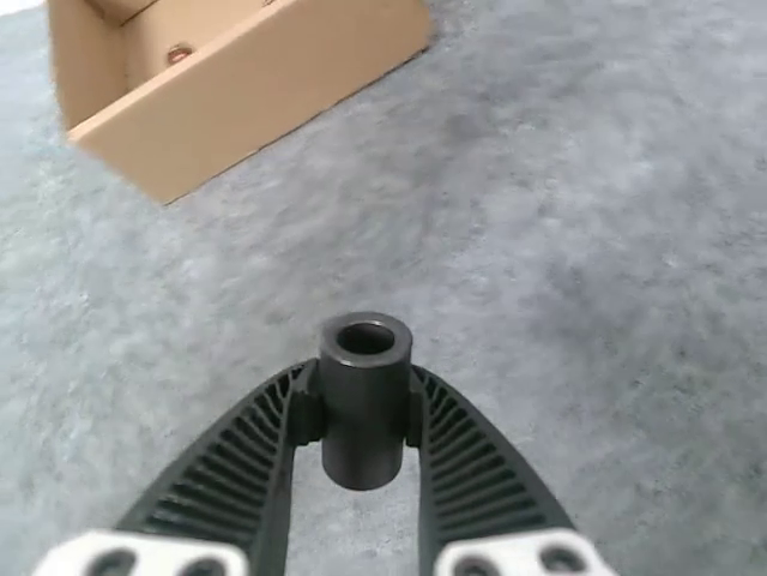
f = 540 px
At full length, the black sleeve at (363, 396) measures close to 42mm.
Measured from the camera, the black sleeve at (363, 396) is 109mm away.
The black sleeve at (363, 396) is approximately 18mm in width.
